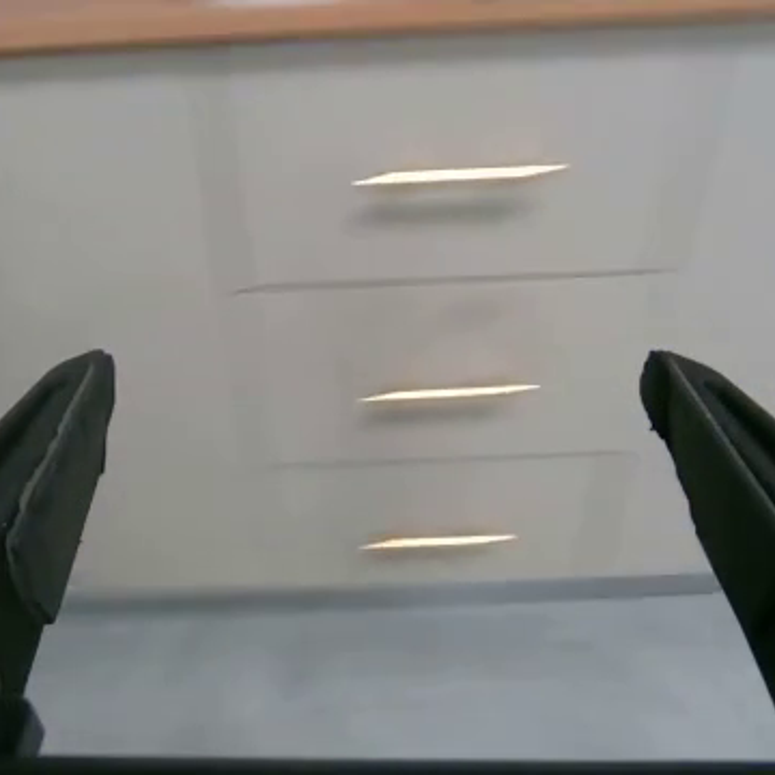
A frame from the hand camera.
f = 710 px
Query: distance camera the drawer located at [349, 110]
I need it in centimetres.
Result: 55.2
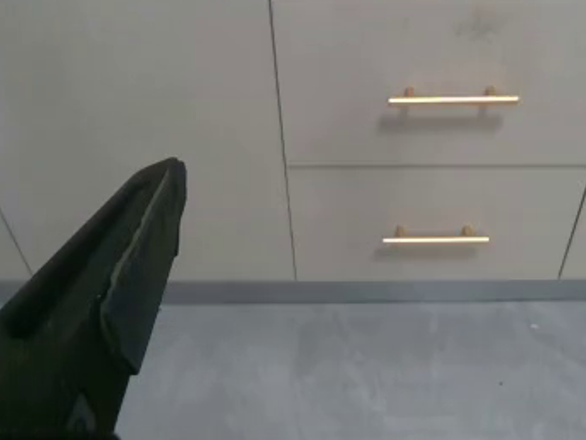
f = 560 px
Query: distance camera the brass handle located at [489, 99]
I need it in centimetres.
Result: 62.7
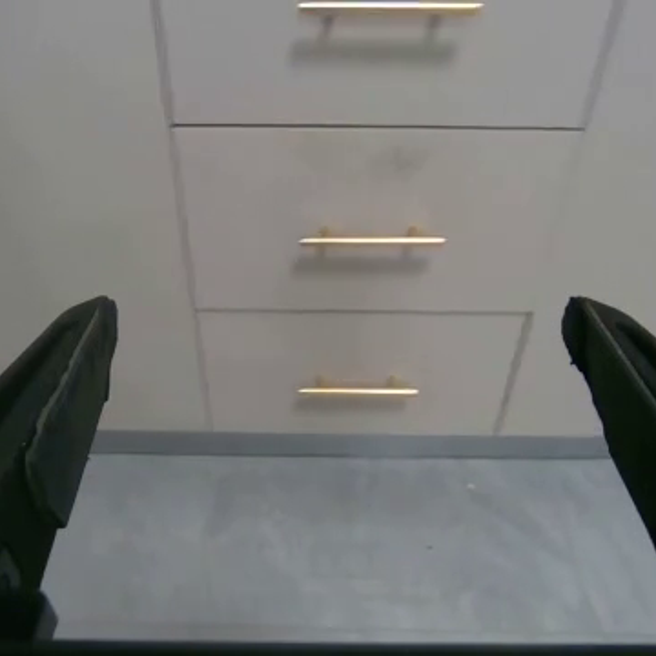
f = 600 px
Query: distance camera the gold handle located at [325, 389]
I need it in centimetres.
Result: 74.7
